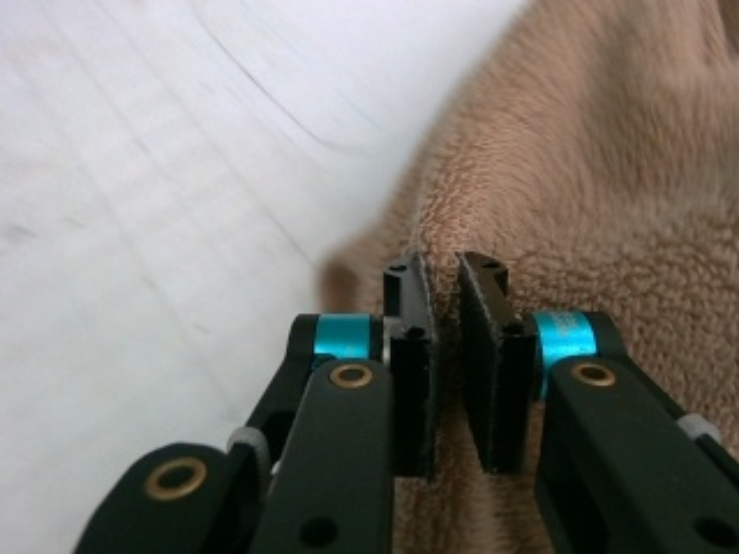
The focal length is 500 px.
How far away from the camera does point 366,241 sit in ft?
0.60

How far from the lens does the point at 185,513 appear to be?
5.2cm

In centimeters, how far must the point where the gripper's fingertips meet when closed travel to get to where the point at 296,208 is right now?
9.3

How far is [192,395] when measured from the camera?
156 millimetres

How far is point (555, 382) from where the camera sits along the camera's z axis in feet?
0.23

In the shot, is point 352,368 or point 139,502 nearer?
point 139,502

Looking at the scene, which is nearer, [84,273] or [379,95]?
[84,273]

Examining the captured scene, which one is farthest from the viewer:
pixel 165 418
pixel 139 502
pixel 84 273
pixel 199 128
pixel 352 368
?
pixel 199 128

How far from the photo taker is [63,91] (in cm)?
22.3

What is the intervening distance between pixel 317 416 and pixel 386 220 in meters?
0.13

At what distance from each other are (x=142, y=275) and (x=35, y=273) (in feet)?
0.12

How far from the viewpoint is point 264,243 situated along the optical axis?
18.3 cm

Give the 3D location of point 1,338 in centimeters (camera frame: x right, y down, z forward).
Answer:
(-12.0, 2.0, 16.7)

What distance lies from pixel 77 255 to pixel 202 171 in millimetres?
54

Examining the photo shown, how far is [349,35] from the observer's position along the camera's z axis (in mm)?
237

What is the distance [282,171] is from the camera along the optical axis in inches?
7.81

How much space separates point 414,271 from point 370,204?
8.3cm

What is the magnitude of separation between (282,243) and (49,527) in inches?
4.23

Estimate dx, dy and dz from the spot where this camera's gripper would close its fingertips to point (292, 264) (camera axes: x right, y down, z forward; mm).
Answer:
(-40, -11, 66)

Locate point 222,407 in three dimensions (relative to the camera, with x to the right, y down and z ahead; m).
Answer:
(-0.045, 0.040, 0.155)

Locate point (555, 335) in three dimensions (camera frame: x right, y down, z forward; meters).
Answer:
(0.030, 0.010, 0.080)

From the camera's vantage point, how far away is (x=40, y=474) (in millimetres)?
146

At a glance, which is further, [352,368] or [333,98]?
[333,98]

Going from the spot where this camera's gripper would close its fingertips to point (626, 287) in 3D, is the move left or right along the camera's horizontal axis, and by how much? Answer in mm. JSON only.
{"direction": "right", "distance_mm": 58}

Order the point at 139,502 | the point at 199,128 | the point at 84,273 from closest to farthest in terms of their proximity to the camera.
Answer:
the point at 139,502 → the point at 84,273 → the point at 199,128

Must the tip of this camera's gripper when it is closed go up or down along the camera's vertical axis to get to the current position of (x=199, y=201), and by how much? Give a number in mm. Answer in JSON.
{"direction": "up", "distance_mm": 35}

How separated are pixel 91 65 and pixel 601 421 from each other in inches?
10.06
